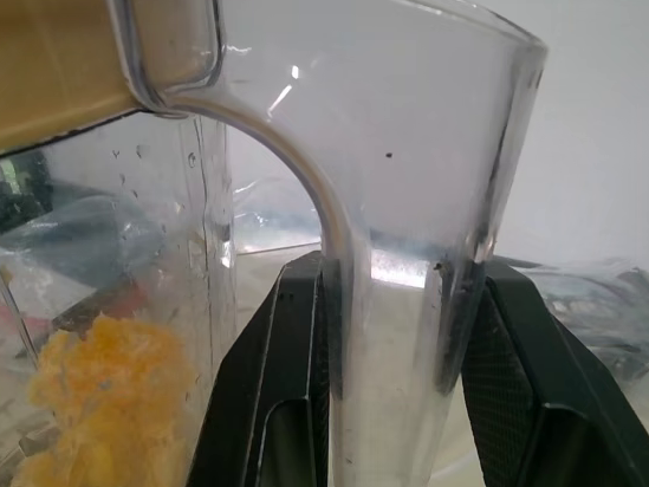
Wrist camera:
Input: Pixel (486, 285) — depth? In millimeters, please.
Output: ~76 mm
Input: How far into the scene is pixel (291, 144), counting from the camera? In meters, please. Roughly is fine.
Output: ~0.08 m
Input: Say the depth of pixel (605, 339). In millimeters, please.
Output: ~412 mm
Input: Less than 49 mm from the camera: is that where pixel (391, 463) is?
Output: No
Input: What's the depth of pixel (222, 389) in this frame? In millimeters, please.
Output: ~62 mm
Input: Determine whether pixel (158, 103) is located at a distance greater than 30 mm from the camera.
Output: Yes
